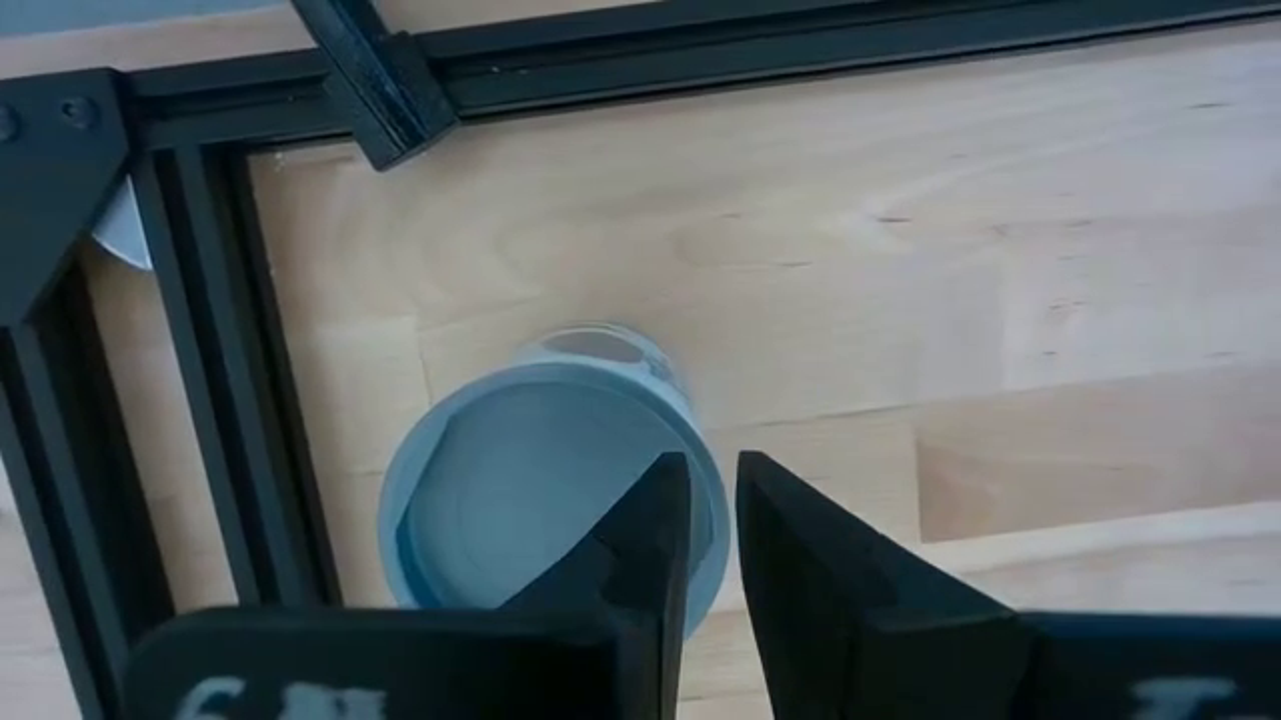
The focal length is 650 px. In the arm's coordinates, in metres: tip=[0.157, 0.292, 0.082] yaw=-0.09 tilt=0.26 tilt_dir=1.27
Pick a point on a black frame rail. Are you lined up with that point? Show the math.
Black frame rail: at (221, 401)
Where the gripper would land: (665, 403)
Offset right in the image: about -0.124 m
Offset up in the image: about 0.003 m
Image right, in the arm's axes = (cos(yaw), sin(yaw)) = (cos(-0.09), sin(-0.09)) = (0.996, -0.090)
Image up, in the arm's axes = (-sin(yaw), cos(yaw)) = (0.090, 0.996)
Move = offset right * image right + offset up * image up = -0.124 * (0.996, -0.090) + 0.003 * (0.090, 0.996) = (-0.123, 0.014) m
Goal = tip + move = (0.157, 0.292) + (-0.123, 0.014) = (0.034, 0.306) m
Distance to move = sqrt((-0.123)^2 + 0.014^2) = 0.124 m
Lined up (within 0.02 m)? 0.124 >= 0.02, so no
